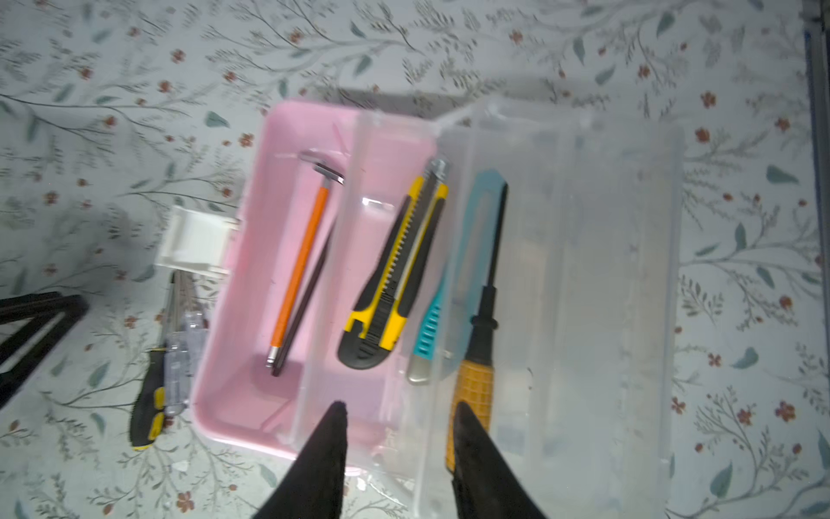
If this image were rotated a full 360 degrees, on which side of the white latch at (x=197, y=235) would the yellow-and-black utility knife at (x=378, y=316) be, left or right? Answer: Right
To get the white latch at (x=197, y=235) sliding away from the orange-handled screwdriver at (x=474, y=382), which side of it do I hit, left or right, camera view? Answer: Right
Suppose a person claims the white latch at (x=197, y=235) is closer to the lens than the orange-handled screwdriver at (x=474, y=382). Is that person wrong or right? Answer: Wrong
